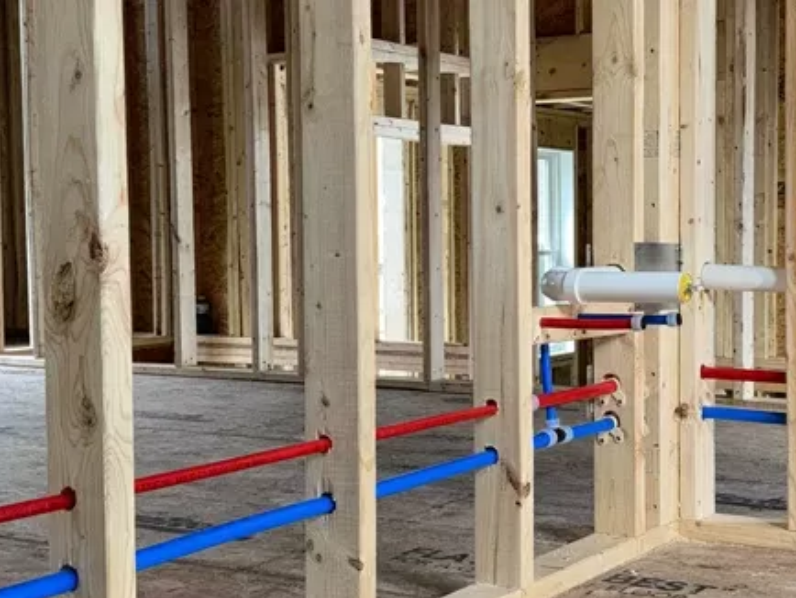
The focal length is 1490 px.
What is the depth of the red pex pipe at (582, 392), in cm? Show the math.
Edges: (537, 403), (619, 385)
Physical size: about 22.3 cm
Size in the image = sqrt((619 - 537)^2 + (403 - 385)^2) = 84 px
Distance from the camera = focal length * physical size / size in the image = 1490 * 22.3 / 84 = 395.6 cm
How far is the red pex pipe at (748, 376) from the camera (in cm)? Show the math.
Edges: (700, 372), (786, 377)
Physical size: about 25.3 cm
Size in the image = sqrt((786 - 700)^2 + (377 - 372)^2) = 86 px
Distance from the camera = focal length * physical size / size in the image = 1490 * 25.3 / 86 = 438.3 cm
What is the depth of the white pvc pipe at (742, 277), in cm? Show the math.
Edges: (699, 276), (785, 281)
Physical size: about 24.4 cm
Size in the image = sqrt((785 - 699)^2 + (281 - 276)^2) = 86 px
Distance from the camera = focal length * physical size / size in the image = 1490 * 24.4 / 86 = 422.7 cm
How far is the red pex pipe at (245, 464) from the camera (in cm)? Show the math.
Edges: (133, 488), (332, 442)
Physical size: about 36.3 cm
Size in the image = sqrt((332 - 133)^2 + (488 - 442)^2) = 204 px
Distance from the camera = focal length * physical size / size in the image = 1490 * 36.3 / 204 = 265.1 cm
